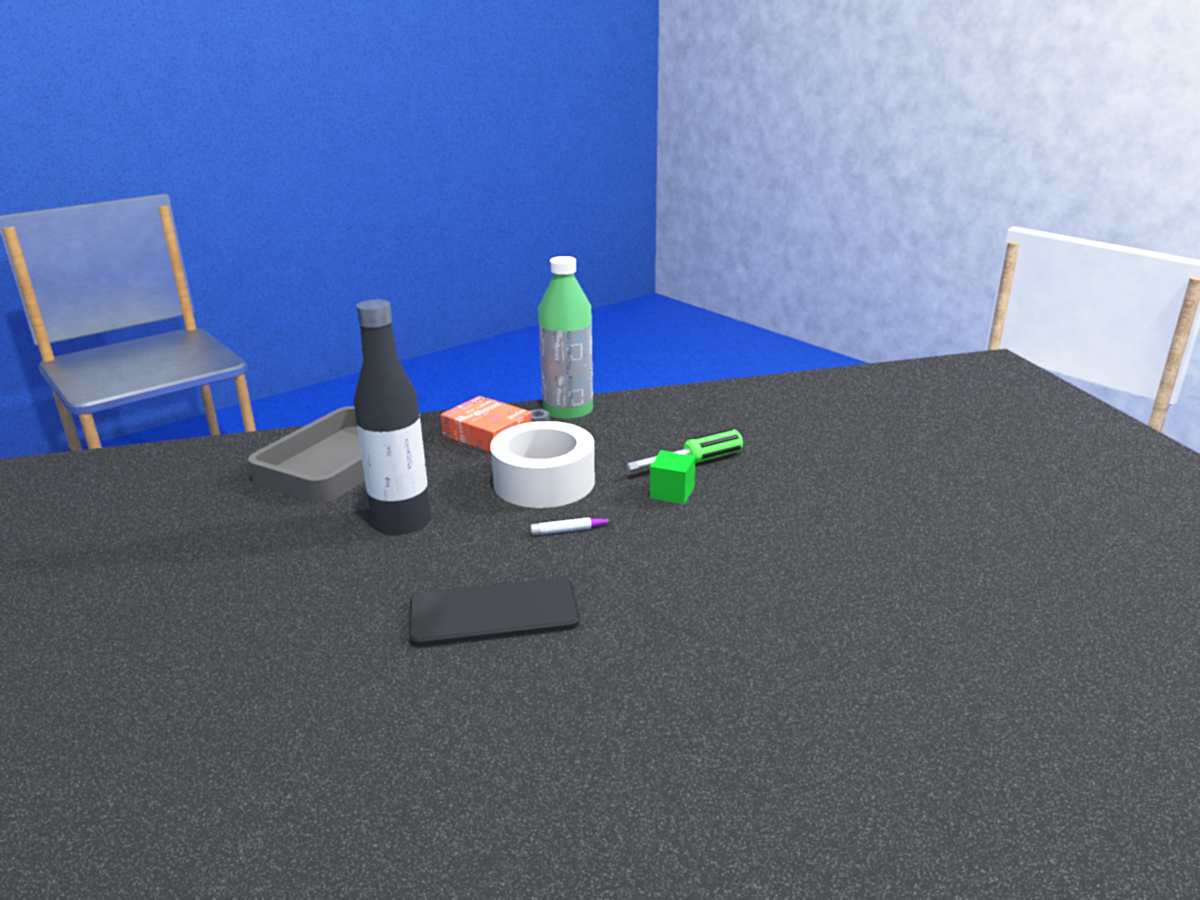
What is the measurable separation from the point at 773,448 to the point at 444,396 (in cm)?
244.4

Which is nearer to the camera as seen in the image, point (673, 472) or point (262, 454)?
point (673, 472)

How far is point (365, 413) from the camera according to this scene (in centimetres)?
85.8

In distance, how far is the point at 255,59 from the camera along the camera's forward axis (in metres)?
2.978

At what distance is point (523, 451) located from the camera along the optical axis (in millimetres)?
1025

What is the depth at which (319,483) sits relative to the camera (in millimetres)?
966

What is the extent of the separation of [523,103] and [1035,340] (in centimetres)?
234.9

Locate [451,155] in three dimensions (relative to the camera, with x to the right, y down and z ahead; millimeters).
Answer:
(-577, -1145, 3543)

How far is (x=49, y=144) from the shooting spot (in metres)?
2.701

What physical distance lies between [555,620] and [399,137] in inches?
118.14

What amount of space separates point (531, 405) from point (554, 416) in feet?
0.162

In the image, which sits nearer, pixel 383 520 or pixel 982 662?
pixel 982 662

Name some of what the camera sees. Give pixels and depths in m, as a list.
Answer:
- tray [314,459]: 1.060 m
- block [672,477]: 0.954 m

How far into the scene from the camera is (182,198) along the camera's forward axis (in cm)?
298.3

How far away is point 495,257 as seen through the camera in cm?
383.3

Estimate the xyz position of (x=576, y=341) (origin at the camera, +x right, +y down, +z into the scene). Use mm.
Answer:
(-29, -133, 1115)

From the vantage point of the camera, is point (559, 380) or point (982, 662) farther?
point (559, 380)

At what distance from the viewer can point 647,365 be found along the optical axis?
3.632 metres
